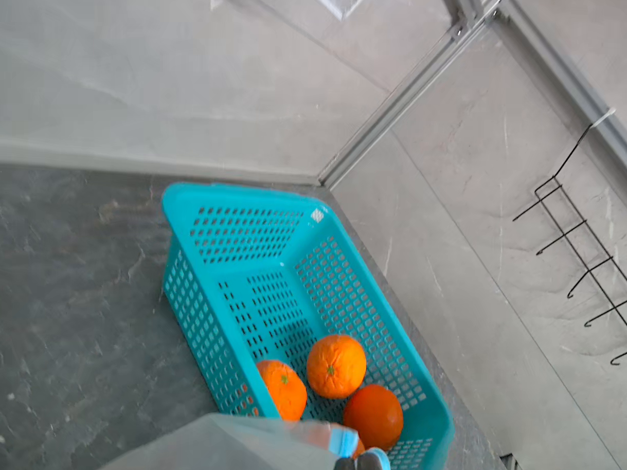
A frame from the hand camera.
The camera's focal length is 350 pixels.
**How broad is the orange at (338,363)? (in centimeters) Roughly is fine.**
roughly 7 cm

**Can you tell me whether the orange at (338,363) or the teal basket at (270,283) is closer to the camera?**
the orange

